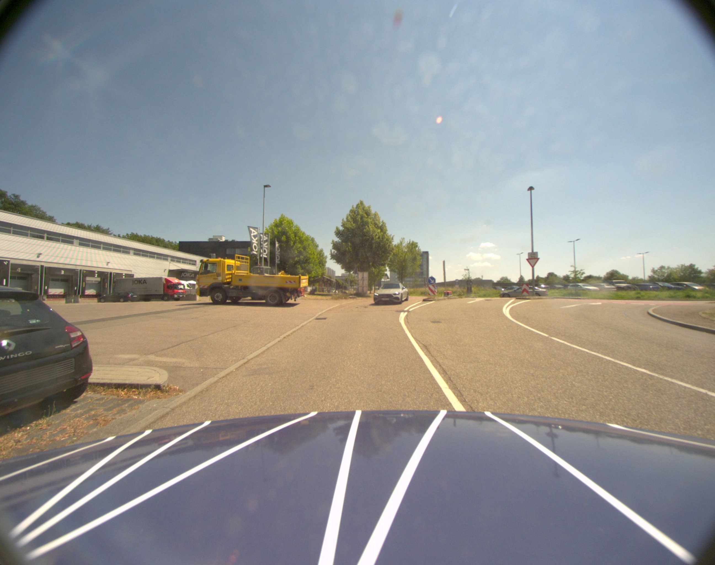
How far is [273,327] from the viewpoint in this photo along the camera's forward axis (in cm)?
929

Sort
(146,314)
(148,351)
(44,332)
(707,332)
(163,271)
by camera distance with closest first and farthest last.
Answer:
1. (44,332)
2. (148,351)
3. (707,332)
4. (146,314)
5. (163,271)

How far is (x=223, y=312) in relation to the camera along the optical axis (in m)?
12.3

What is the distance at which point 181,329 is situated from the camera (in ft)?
27.8

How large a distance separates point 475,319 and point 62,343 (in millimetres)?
10870

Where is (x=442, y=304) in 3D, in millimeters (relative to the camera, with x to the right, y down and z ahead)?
(5434, 1235, 16425)

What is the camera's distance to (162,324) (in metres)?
8.97

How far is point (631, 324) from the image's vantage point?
8.57m

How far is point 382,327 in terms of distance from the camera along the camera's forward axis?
9164mm

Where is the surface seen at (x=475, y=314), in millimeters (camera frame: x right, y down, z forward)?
(5298, 1328, 11421)

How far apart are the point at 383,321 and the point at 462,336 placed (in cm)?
382

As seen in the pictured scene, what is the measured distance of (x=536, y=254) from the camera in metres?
18.1

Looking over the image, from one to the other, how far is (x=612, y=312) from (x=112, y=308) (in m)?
26.9

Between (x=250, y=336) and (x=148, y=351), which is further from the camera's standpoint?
(x=250, y=336)

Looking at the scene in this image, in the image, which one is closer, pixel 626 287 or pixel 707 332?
pixel 707 332

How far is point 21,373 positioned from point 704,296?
46.7 metres

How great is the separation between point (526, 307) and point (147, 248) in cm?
5461

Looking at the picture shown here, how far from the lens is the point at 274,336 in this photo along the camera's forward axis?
310 inches

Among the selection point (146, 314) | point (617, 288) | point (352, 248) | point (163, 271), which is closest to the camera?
point (146, 314)

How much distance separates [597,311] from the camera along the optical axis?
11770 millimetres

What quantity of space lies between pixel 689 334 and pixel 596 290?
3362cm

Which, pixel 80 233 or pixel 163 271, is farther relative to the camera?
pixel 163 271

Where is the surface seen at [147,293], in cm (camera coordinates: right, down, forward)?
(-3096, 128, 3684)
